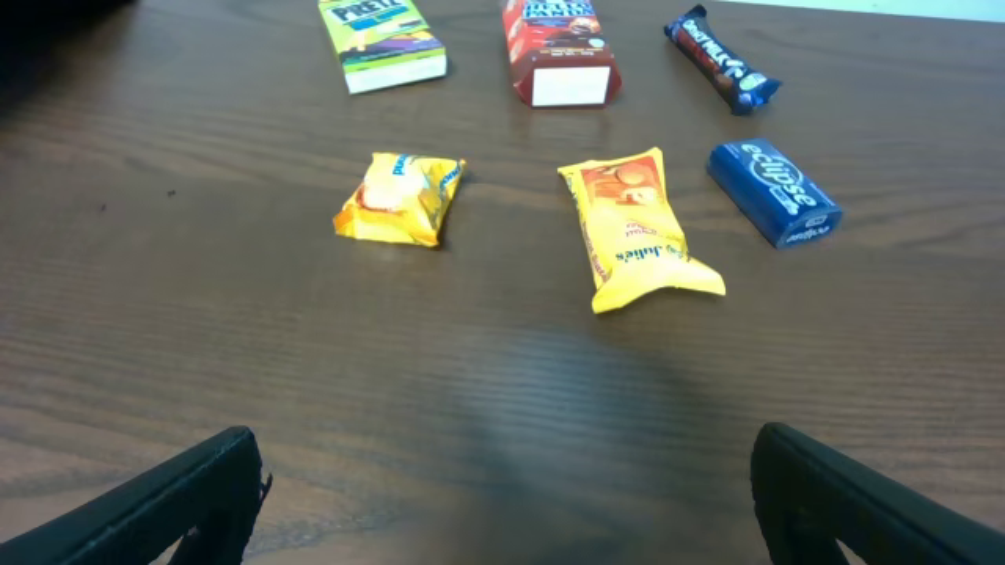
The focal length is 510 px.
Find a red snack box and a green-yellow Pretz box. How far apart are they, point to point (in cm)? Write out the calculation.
Red snack box: at (562, 68), depth ~ 35.9 cm
Green-yellow Pretz box: at (388, 49), depth ~ 38.1 cm
Difference in the image plane ~ 13.0 cm
Depth difference = 38.1 - 35.9 = 2.2 cm
Straight-line distance = sqrt(difference in the image plane**2 + depth difference**2) = sqrt(13.0**2 + 2.2**2) = 13.2 cm
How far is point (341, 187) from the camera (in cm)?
32.1
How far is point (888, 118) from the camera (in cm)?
39.1
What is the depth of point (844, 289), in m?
0.280
